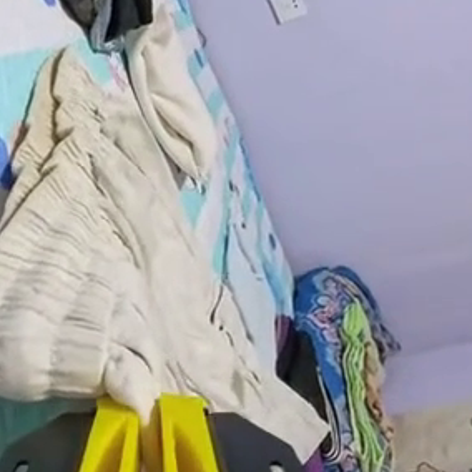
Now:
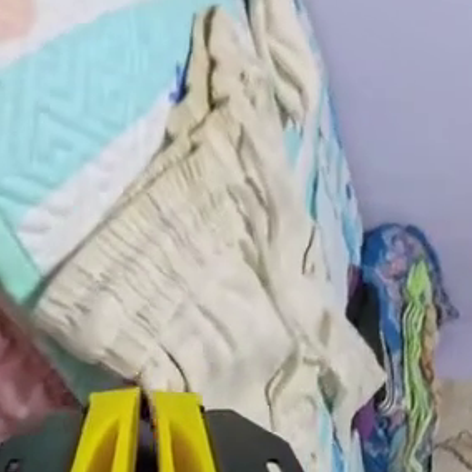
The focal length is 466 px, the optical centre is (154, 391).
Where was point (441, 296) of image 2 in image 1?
[380, 331]
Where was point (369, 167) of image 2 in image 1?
[290, 214]
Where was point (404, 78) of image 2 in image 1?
[315, 118]
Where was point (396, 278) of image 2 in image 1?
[331, 321]
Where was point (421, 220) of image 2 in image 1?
[349, 258]
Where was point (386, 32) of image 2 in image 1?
[292, 74]
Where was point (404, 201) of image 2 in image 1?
[329, 243]
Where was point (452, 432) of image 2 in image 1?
[410, 466]
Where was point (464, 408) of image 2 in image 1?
[419, 439]
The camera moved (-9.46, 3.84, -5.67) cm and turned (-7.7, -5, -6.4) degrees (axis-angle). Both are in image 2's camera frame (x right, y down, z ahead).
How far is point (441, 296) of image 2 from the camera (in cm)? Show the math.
Match in image 1: (380, 331)
Lens distortion: too large to triangulate
Depth ~ 220.6 cm
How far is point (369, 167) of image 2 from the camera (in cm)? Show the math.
Match in image 1: (290, 214)
Lens distortion: too large to triangulate
Depth ~ 193.7 cm
